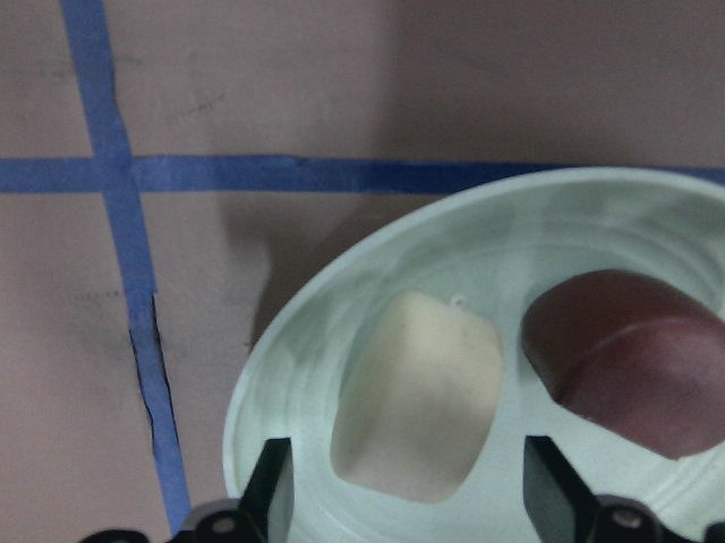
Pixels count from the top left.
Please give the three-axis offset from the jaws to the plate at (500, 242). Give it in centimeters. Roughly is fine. To get to the plate: 3 cm to the right, 7 cm up and 0 cm back.
